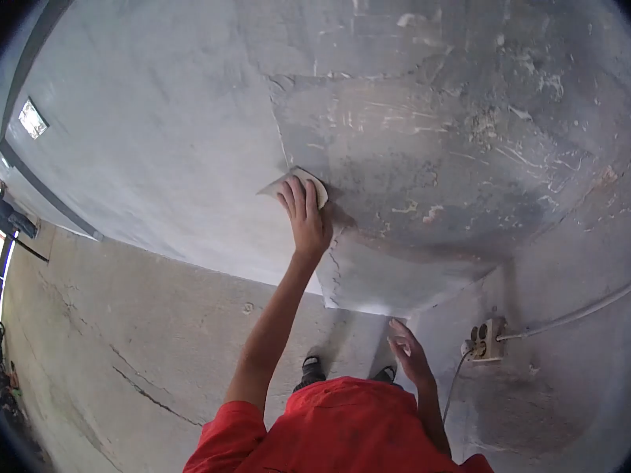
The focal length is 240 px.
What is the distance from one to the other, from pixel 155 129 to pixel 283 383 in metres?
1.40

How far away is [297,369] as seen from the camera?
129.3cm

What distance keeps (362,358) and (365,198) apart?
1183 mm

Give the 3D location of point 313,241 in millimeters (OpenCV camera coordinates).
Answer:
(-4, 10, 438)

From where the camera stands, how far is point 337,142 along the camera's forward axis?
299 mm

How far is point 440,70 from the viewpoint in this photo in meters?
0.15

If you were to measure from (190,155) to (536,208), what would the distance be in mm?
712

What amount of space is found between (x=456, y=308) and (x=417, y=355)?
0.39m

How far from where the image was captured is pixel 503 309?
0.44 m

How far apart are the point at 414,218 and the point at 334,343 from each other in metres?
1.14

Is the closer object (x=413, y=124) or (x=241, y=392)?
(x=413, y=124)

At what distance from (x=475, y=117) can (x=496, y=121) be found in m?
0.03

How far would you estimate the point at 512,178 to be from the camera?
0.25 metres

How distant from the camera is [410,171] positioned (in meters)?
0.31

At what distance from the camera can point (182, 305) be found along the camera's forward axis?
153.4cm

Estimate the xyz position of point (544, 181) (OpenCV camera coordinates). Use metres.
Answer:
(0.332, -0.082, 0.226)

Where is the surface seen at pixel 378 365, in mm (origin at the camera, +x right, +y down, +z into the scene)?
(365, 762, 1256)

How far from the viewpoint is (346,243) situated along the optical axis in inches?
22.42

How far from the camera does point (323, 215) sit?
43.3 centimetres
